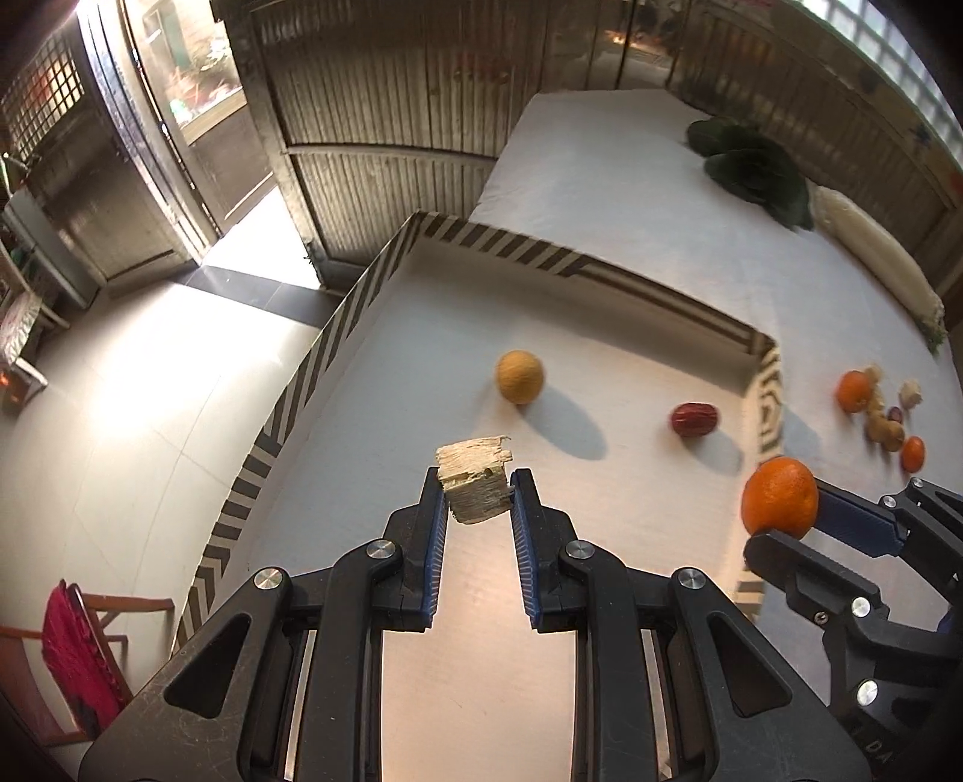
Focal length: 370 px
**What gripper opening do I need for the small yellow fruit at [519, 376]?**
2.2 cm

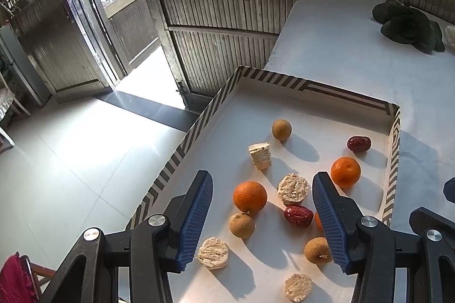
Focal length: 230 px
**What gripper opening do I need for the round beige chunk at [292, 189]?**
3.1 cm

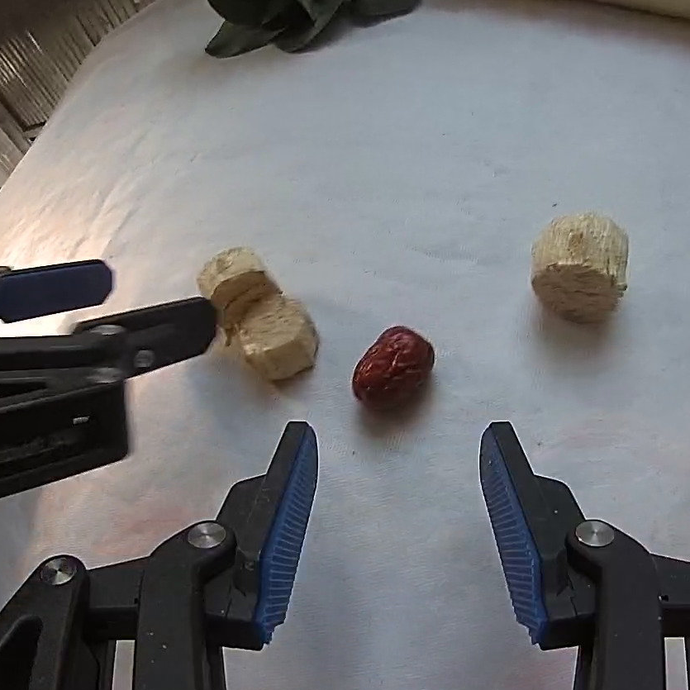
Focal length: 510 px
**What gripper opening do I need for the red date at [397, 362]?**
1.9 cm

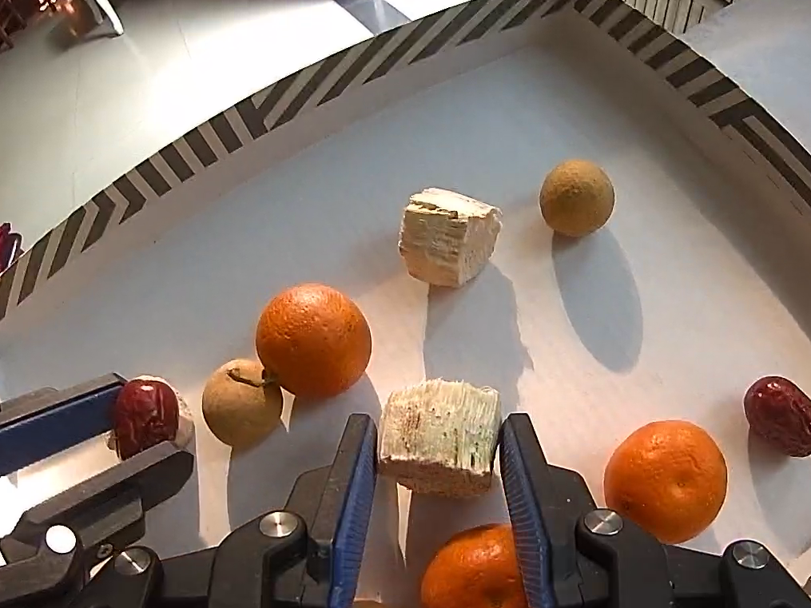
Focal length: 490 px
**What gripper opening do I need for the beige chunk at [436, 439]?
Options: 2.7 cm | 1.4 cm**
2.7 cm

